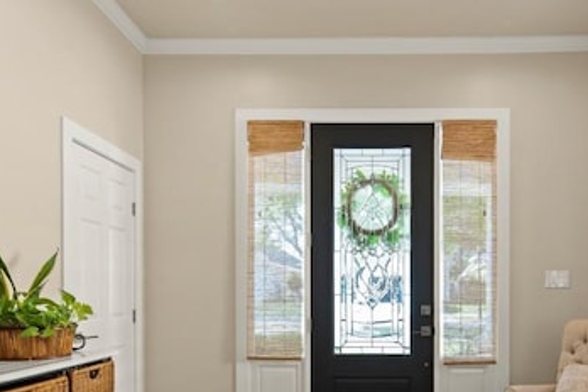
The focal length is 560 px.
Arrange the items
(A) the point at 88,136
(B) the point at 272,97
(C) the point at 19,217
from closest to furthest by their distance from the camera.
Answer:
1. (C) the point at 19,217
2. (A) the point at 88,136
3. (B) the point at 272,97

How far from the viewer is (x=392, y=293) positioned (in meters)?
3.95

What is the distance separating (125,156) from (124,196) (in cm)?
27

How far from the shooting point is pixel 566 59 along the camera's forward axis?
155 inches

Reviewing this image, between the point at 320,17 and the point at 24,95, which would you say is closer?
the point at 24,95

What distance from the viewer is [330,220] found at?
4069mm

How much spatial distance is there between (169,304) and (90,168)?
1136mm

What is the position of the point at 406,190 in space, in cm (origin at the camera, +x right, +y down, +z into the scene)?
(82, -4, 403)

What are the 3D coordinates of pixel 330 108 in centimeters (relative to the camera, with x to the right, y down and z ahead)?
(28, -62, 416)

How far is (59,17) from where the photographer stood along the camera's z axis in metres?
3.38

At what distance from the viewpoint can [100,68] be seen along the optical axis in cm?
379

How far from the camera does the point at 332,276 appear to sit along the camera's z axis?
401 centimetres

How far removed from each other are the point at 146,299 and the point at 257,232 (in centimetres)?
93

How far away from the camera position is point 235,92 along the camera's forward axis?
4.30 metres

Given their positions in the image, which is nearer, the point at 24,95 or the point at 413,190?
the point at 24,95

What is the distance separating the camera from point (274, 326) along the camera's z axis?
4014 mm

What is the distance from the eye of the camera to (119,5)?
155 inches

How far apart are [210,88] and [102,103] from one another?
83 cm

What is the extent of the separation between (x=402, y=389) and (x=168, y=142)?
8.08ft

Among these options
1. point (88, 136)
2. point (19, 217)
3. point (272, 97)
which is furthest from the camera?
point (272, 97)

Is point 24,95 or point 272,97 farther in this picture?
point 272,97

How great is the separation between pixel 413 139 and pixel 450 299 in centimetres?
119

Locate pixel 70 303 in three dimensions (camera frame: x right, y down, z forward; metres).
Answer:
(-0.94, 0.47, 2.53)
